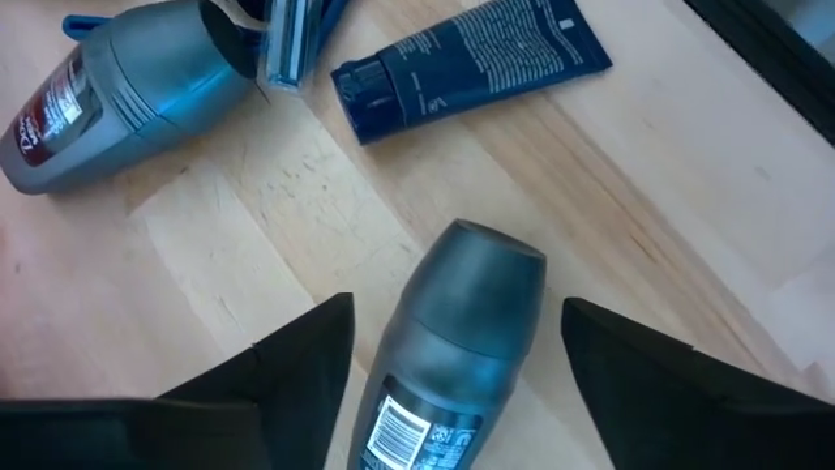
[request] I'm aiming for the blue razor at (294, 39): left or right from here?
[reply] left
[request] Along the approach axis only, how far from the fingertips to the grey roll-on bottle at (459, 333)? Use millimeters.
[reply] 8
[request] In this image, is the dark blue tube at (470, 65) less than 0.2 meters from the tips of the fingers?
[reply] Yep
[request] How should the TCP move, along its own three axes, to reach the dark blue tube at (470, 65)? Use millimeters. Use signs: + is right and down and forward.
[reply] [7, -62, 67]
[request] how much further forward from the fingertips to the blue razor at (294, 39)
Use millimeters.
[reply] 80
